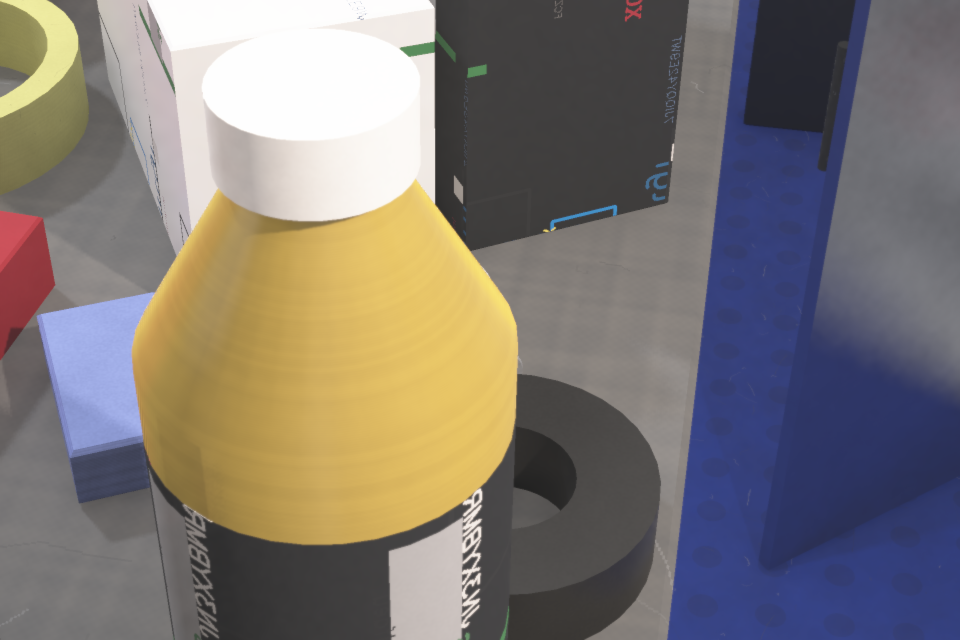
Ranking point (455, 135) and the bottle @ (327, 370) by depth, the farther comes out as point (455, 135).
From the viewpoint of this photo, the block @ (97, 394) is 0.38 m away.
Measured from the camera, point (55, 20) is 0.50 m away.
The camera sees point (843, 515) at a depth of 1.48 m.
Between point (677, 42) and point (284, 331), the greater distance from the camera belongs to point (677, 42).
